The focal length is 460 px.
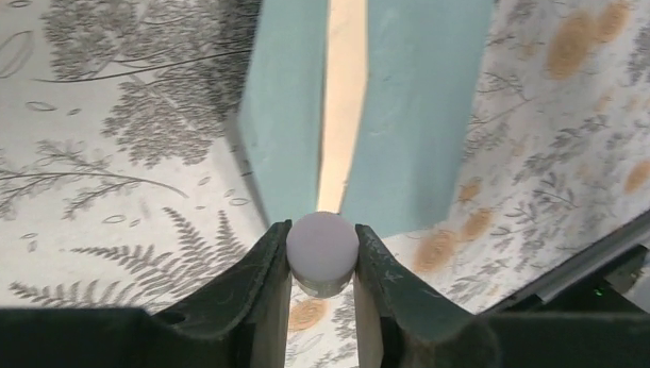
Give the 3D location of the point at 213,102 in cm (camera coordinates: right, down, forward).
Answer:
(-5.0, -3.7, 20.6)

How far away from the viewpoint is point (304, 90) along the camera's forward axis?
223mm

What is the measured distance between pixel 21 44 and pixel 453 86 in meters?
0.214

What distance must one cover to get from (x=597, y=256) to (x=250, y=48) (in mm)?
455

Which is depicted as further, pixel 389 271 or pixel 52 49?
pixel 52 49

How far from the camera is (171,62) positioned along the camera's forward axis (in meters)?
0.189

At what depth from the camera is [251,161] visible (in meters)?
0.224

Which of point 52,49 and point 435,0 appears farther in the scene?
point 435,0

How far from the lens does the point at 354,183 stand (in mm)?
266

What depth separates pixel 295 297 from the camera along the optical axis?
292mm

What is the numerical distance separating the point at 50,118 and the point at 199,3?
7.4 cm

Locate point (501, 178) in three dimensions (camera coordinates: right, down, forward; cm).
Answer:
(13.2, -0.4, 33.9)

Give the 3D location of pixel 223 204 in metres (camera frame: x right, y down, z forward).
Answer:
(-0.051, 0.010, 0.233)

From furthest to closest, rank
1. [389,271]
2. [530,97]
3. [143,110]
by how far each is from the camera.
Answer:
1. [530,97]
2. [143,110]
3. [389,271]

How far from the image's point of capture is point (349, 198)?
0.270 m

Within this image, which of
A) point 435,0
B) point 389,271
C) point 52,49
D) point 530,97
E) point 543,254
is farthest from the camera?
point 543,254

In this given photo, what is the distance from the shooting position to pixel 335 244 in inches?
4.84

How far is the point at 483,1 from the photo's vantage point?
25.1 centimetres

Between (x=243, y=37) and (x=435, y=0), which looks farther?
(x=435, y=0)

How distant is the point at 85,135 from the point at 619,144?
0.421 metres

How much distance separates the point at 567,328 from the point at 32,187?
20.6cm

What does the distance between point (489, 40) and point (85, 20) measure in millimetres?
213

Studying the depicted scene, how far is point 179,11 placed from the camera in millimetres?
181
